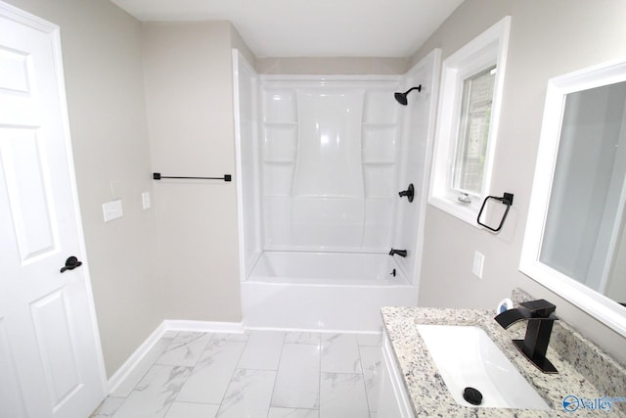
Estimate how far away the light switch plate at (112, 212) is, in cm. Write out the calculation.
Edge pixels: (102, 212), (123, 208)
Actual span ≈ 13.2 cm
Span in pixels = √((123 − 102)² + (212 − 208)²) = 21 px
Focal length ≈ 280 px
Depth = focal length × actual span / span in pixels = 280 × 13.2 / 21 = 176.0 cm
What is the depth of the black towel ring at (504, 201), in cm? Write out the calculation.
Edge pixels: (505, 192), (488, 230)
Actual span ≈ 18.5 cm
Span in pixels = √((505 − 488)² + (230 − 192)²) = 42 px
Depth = focal length × actual span / span in pixels = 280 × 18.5 / 42 = 123.3 cm
